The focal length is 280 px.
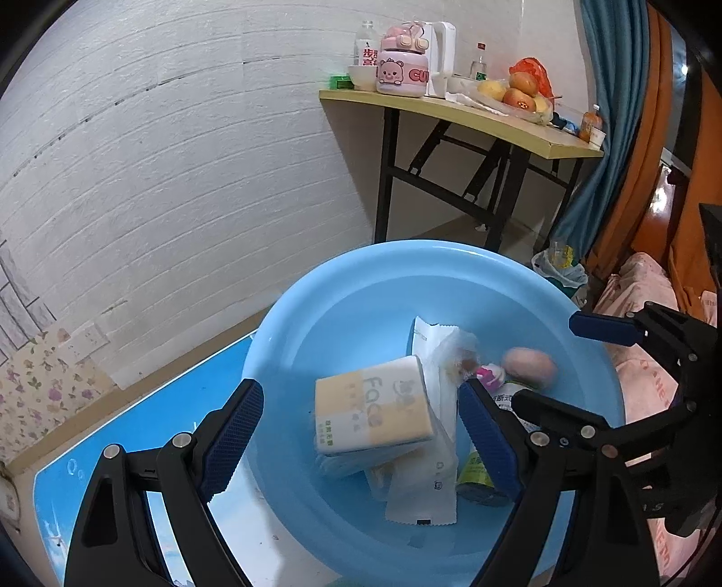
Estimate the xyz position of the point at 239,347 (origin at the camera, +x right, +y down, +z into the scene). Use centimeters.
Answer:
(-12.6, 4.3, 26.8)

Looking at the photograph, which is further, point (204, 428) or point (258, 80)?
point (258, 80)

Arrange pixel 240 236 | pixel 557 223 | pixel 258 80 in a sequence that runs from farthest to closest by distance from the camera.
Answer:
pixel 557 223, pixel 240 236, pixel 258 80

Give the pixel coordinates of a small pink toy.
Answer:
[485,375]

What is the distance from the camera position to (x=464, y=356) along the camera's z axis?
220 millimetres

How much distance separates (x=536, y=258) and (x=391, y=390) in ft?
3.858

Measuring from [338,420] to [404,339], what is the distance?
13.2cm

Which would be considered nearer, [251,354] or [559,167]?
[251,354]

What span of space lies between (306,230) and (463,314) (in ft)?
2.292

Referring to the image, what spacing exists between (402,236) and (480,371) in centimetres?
104.5

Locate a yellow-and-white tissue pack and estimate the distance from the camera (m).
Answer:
(375,411), 0.137 m

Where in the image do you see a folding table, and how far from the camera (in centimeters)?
(465,113), 33.3 centimeters

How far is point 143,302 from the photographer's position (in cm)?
59.9

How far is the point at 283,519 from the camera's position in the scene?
90mm

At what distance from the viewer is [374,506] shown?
16.0 cm

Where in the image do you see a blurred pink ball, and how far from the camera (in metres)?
(530,367), 0.182 metres

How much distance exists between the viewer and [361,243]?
1.053 metres

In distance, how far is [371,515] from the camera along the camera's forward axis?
148mm

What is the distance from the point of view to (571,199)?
0.979 meters

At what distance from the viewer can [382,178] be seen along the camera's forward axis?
767 millimetres

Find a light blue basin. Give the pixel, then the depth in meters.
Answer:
(343, 294), 0.216 meters

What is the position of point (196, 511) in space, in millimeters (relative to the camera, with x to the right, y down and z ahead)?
(-38, 47, 42)
